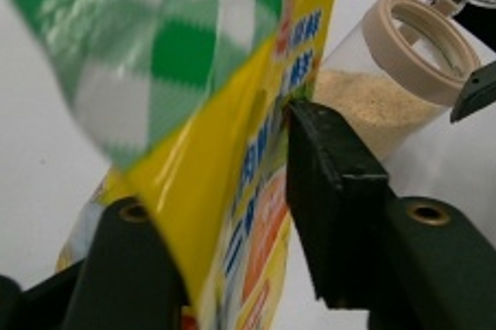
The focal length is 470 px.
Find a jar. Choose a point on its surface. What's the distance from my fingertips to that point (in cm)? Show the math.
Where the fingertips would meet: pixel (248, 160), depth ≈ 11.2 cm
Jar: pixel (394, 73), depth ≈ 27.0 cm
Forward = object depth - fingertip depth = 27.0 - 11.2 = 15.8 cm
Right of the fingertips ≈ 9.9 cm
Down from the fingertips ≈ -4.1 cm
Distance = √(forward² + right² + down²) = √(15.8² + 9.9² + (-4.1)²) = 19.1 cm
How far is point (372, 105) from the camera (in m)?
0.291
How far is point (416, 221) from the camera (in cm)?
6.9
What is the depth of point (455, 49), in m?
0.305
